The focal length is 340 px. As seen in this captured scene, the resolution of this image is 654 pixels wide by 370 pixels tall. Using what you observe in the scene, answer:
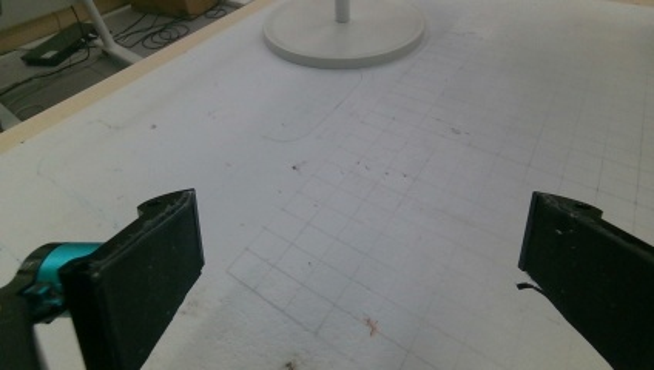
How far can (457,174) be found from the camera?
0.266m

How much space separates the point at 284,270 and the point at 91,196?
0.173 meters

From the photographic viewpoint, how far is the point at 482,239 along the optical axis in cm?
22.4

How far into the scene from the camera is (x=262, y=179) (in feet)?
0.883

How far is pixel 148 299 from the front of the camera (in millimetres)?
68

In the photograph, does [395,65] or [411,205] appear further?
[395,65]

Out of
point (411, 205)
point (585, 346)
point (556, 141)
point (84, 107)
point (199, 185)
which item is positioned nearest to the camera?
point (585, 346)

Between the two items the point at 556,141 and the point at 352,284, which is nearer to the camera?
the point at 352,284

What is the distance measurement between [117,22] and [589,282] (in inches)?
93.44

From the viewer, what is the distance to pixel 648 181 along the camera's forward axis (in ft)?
0.836

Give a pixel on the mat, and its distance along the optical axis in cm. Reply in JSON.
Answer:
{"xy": [386, 154], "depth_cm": 28.4}

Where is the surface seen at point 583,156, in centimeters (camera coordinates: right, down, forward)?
(21.5, -2.3, 27.5)

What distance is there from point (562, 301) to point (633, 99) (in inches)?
14.47

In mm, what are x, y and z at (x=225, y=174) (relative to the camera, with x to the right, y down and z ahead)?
(-82, -7, 274)

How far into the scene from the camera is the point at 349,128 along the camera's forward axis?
30.9 centimetres

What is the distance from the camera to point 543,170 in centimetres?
26.6

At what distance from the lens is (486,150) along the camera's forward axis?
28.4 centimetres

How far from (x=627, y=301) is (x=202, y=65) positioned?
1.409 feet
